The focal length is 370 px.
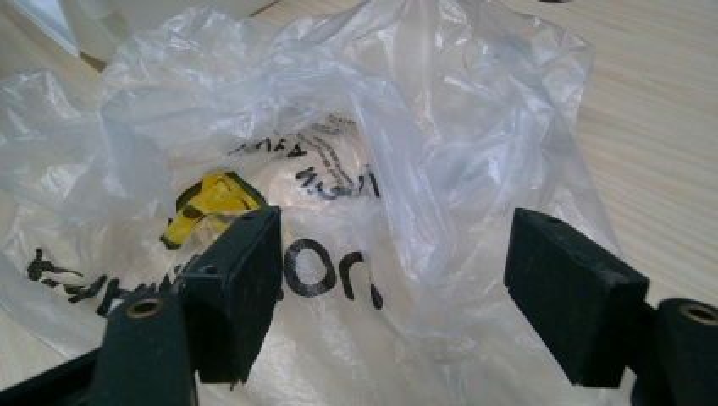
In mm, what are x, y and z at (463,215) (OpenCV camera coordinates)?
(51, 6, 180)

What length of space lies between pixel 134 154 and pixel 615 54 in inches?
13.35

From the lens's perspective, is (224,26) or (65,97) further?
(224,26)

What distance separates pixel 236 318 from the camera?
0.225 feet

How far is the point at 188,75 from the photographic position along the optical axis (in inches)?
8.73

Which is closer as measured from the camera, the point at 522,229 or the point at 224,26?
the point at 522,229

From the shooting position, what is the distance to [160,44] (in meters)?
0.230

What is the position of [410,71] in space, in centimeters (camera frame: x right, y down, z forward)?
(2.8, -7.1, 20.0)

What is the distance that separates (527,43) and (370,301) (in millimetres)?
163

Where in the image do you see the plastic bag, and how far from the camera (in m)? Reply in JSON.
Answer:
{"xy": [339, 127], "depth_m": 0.254}

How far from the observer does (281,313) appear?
161 millimetres

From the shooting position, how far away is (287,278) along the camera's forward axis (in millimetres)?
162

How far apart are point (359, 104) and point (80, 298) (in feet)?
0.554

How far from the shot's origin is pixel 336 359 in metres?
0.152

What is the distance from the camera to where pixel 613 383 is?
71 mm

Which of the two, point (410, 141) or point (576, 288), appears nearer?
point (576, 288)

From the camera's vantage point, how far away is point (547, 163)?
17.6 cm

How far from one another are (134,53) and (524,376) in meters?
0.280
